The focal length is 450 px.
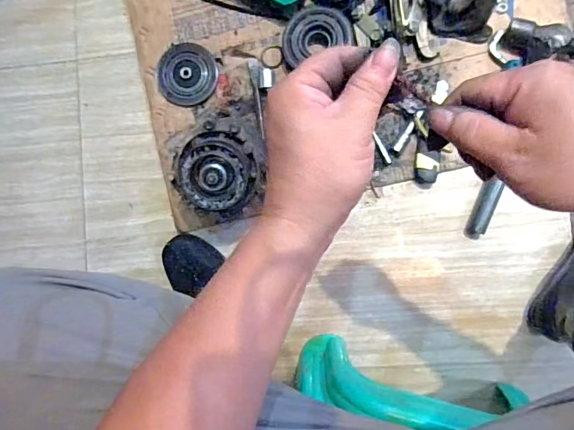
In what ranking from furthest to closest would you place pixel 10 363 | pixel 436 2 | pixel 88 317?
1. pixel 436 2
2. pixel 88 317
3. pixel 10 363

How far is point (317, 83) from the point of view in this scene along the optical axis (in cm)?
26.5

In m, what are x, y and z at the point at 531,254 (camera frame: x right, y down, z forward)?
(0.386, 0.063, 0.707)

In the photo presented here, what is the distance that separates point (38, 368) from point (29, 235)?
632mm

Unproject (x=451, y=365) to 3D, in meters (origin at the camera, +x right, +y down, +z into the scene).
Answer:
(0.263, 0.239, 0.715)

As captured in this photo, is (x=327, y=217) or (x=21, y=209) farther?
(x=21, y=209)

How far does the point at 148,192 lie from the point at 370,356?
468 mm

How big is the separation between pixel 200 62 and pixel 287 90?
568 mm

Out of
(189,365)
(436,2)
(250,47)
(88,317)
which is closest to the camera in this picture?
(189,365)

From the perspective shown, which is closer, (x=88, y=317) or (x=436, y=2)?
(x=88, y=317)

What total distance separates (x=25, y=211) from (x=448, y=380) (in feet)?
2.616

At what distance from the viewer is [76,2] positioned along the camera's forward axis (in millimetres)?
844

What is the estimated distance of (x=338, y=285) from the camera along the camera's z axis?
2.441 feet

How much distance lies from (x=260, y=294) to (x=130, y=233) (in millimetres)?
592

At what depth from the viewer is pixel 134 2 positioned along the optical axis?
2.669ft

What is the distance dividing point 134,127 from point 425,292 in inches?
22.71

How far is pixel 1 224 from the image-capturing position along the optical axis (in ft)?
2.830

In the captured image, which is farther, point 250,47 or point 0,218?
point 0,218

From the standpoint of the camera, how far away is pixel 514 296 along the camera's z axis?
2.339 feet

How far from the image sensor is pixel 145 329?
1.202 ft

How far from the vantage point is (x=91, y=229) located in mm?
810

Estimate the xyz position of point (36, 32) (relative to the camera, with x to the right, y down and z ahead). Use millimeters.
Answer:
(-462, -336, 850)

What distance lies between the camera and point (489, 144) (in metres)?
0.250
